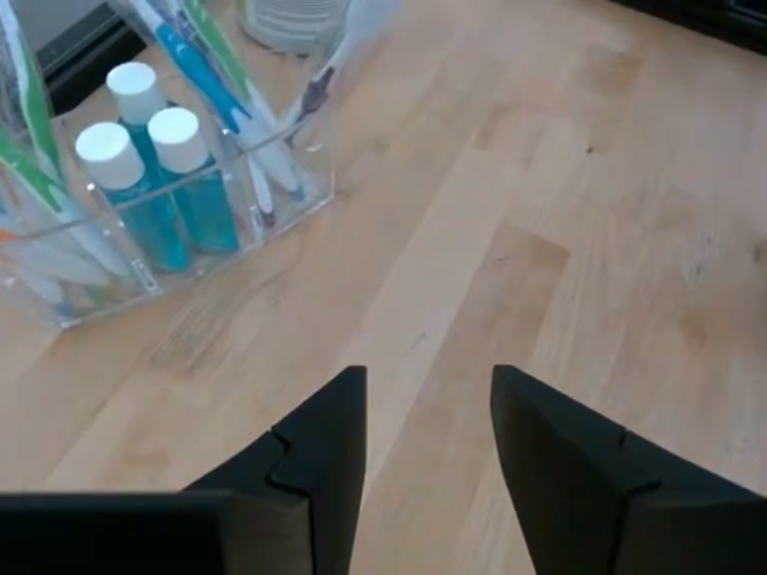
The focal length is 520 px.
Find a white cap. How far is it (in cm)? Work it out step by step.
Pixel: (107, 152)
Edge pixels: (93, 125), (125, 189)
Size in pixels = √((125 - 93)² + (189 - 125)²) = 72 px
True size ≈ 3.0 cm
Distance from the camera = focal length × true size / size in pixels = 520 × 3.0 / 72 = 21.7 cm
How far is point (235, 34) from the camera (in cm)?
40.2
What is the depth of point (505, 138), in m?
0.37
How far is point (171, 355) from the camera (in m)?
0.28
